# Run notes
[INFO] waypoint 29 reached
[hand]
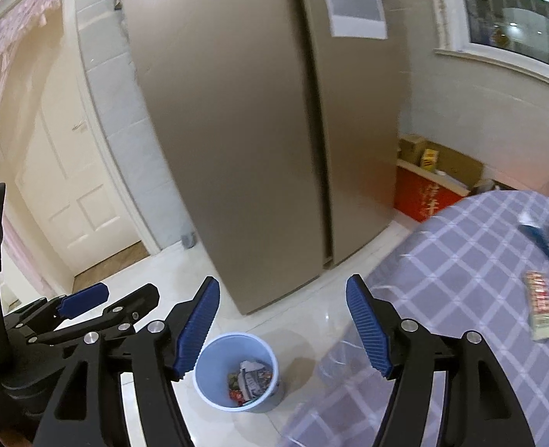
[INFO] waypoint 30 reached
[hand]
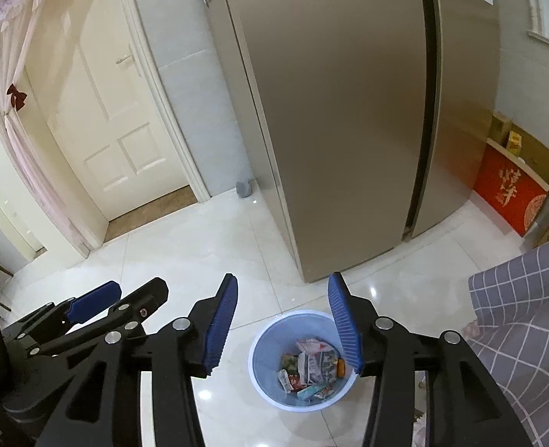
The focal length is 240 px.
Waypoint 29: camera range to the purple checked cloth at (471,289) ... 151 mm
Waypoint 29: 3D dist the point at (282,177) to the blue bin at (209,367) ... 618 mm
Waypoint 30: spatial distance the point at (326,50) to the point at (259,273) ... 801 mm
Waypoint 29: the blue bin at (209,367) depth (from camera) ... 606 mm
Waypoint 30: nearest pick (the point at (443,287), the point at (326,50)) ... The point at (326,50)
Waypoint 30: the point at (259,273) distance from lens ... 938 mm
